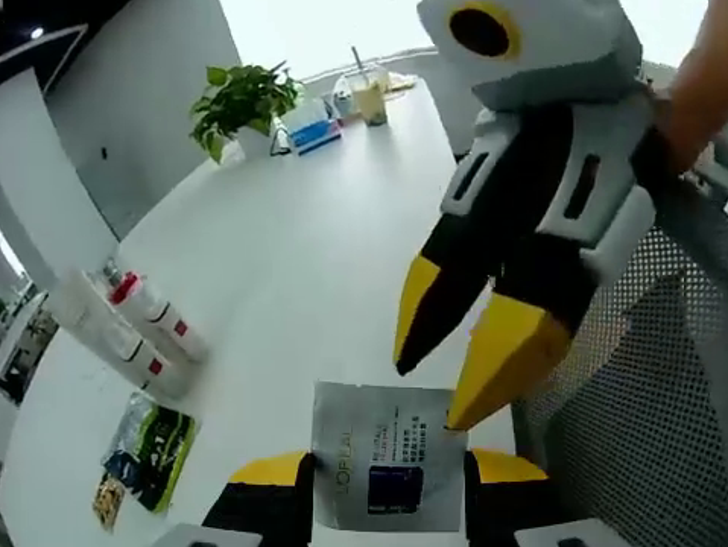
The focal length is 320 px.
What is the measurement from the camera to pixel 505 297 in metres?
0.078

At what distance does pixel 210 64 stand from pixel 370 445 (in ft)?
9.043

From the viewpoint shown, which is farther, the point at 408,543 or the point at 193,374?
the point at 193,374

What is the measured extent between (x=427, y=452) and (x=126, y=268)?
900mm

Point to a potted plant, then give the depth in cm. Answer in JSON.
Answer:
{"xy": [239, 105], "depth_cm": 86.5}

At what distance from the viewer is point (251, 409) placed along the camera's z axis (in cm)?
26.2

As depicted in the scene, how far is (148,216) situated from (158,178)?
1865 mm

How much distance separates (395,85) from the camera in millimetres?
1371

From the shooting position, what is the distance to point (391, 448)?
3.98 inches

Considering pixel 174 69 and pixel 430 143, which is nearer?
pixel 430 143

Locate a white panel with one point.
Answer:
(35, 181)

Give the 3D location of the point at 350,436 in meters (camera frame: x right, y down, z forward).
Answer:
(-0.005, 0.058, 0.104)

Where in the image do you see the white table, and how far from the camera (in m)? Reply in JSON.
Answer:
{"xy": [277, 287], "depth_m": 0.390}

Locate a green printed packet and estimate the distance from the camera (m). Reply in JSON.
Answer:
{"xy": [155, 447], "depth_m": 0.248}

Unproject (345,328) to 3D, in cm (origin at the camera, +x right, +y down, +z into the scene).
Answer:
(-1.8, 5.3, 30.5)

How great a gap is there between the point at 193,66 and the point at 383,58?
147.3 cm

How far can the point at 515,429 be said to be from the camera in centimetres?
18.4

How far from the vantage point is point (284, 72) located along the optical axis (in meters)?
1.037

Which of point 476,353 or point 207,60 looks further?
point 207,60

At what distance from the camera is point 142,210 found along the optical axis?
263.4 cm

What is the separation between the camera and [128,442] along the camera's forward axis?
259 mm
